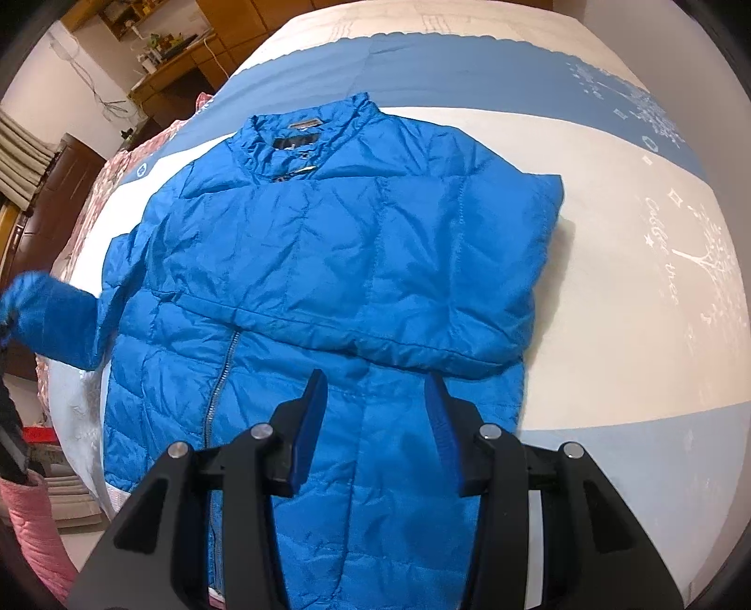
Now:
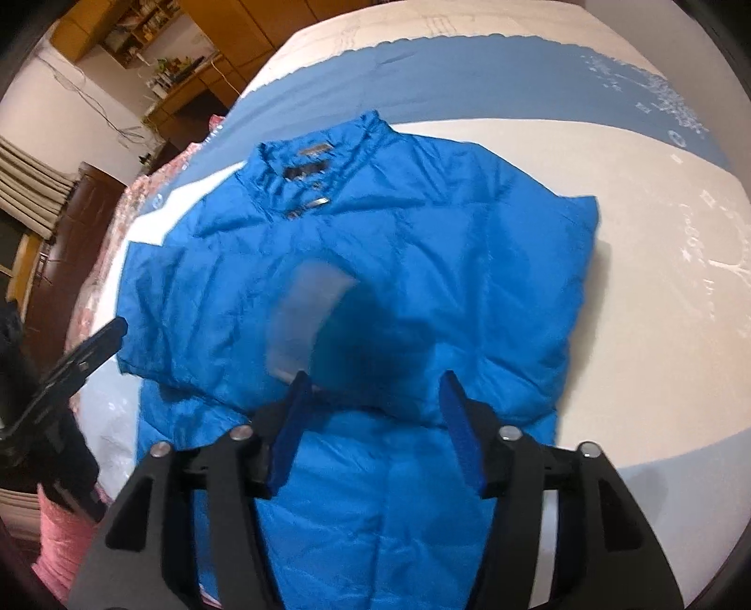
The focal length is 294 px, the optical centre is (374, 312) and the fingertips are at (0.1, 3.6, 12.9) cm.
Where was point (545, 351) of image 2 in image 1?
[511, 299]
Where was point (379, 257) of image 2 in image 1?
[360, 218]
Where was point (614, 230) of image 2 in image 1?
[578, 210]
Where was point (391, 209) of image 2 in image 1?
[374, 177]
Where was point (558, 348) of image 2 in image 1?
[523, 297]
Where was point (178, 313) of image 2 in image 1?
[157, 270]
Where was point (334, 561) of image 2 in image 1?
[307, 515]
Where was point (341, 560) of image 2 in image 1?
[314, 514]
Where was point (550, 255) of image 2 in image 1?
[517, 221]
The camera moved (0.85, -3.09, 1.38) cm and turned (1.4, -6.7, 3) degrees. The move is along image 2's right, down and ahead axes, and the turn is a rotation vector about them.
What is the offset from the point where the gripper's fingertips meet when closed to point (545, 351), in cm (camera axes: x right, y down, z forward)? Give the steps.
Same point in image 1: (511, 299)
Lens distortion: too large to triangulate
Estimated depth ≈ 15.1 cm
Right of the camera ≈ 10.1 cm
Down from the camera ≈ 2.3 cm
Offset = (right, down, depth) - fingertips = (10.1, 2.3, 15.1) - (0.1, 3.6, 12.9) = (10.0, -1.3, 2.2) cm
Would the fingertips close on that exact spot? no
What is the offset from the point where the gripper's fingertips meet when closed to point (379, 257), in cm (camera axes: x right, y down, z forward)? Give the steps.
Same point in image 1: (360, 218)
Lens distortion: too large to triangulate
Estimated depth ≈ 21.9 cm
Right of the camera = (x - centre x) · depth / focal length = (379 - 374) · 21.9 / 294 = 0.4 cm
Down from the camera = (y - centre y) · depth / focal length = (257 - 312) · 21.9 / 294 = -4.1 cm
Offset = (right, down, depth) - fingertips = (0.4, -4.1, 21.9) - (0.1, 3.6, 12.9) = (0.3, -7.7, 9.0) cm
Would the fingertips close on that exact spot? no
